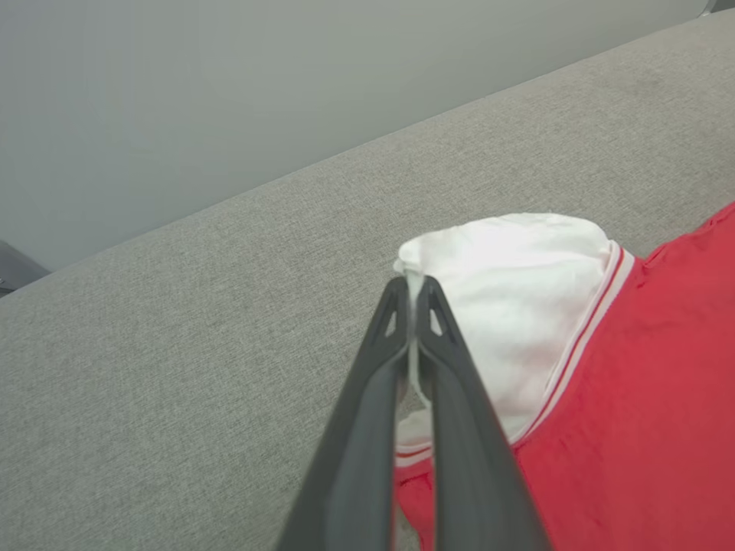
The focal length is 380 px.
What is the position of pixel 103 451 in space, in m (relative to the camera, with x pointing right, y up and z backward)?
(-0.127, -0.085, -0.188)

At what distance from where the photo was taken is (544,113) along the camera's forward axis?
0.287m

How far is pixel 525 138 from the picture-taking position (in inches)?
10.71

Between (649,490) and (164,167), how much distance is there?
0.504 meters

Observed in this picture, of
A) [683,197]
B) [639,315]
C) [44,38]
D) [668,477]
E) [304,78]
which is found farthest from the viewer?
[304,78]

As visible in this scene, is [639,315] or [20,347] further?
[20,347]

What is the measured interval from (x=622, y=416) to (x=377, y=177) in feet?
0.668

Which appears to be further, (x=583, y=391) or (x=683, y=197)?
(x=683, y=197)

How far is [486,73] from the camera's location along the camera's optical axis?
0.490 meters

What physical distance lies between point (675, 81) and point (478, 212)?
0.816ft

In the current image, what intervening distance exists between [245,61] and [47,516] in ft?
1.261

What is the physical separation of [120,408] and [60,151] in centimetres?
32.3

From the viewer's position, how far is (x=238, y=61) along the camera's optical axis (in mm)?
375

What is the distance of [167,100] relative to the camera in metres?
0.381

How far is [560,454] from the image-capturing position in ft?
0.498

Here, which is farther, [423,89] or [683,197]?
[423,89]

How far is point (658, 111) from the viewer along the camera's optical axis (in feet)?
0.900

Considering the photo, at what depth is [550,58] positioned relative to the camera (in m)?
0.509

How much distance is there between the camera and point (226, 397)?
0.194 metres

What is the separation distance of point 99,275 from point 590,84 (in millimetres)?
412

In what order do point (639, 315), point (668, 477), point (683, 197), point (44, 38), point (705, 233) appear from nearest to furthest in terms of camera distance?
point (668, 477) < point (639, 315) < point (705, 233) < point (683, 197) < point (44, 38)

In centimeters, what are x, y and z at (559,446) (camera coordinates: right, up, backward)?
(8.1, -7.3, -15.3)

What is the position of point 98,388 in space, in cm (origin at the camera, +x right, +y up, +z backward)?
(-14.1, -5.9, -20.6)
